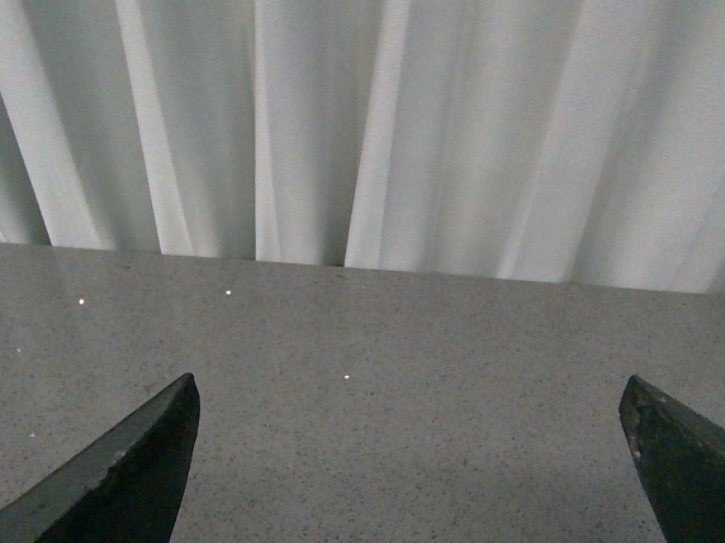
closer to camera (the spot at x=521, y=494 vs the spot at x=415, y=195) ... spot at x=521, y=494
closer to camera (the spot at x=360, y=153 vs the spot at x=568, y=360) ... spot at x=568, y=360
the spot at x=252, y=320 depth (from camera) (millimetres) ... 564
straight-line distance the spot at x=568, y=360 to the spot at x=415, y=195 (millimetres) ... 252
